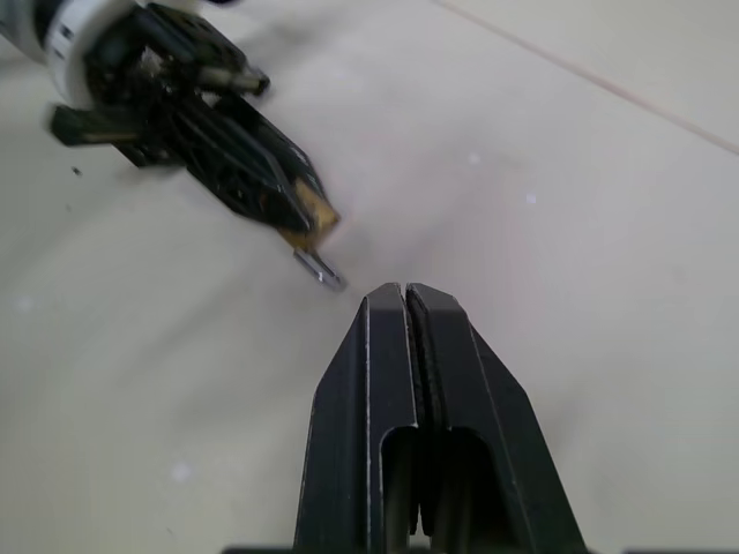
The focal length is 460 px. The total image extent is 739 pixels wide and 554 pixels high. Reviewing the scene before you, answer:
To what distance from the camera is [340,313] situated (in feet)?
0.581

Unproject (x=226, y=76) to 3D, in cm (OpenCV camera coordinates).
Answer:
(-5.9, -8.6, 19.7)

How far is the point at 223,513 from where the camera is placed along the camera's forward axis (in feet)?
0.463

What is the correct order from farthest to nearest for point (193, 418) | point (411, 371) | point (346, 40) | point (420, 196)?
1. point (346, 40)
2. point (420, 196)
3. point (193, 418)
4. point (411, 371)

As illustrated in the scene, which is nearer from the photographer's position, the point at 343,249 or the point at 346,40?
the point at 343,249

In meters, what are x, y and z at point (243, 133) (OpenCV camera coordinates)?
(-0.048, -0.057, 0.183)

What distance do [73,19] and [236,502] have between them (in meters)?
0.178

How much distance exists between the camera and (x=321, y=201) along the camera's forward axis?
7.77 inches

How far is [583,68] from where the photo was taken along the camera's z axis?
0.253 meters

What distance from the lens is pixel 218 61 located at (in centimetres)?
18.8

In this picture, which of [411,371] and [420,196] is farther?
[420,196]

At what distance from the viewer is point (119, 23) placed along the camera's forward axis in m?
0.170

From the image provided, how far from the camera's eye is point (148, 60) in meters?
0.180

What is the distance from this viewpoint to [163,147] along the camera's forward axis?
0.640 ft

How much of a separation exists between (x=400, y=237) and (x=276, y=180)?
0.184ft

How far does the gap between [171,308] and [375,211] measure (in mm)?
92

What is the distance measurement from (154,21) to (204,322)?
4.52 inches

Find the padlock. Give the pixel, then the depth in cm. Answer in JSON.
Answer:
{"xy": [314, 214], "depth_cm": 19.3}
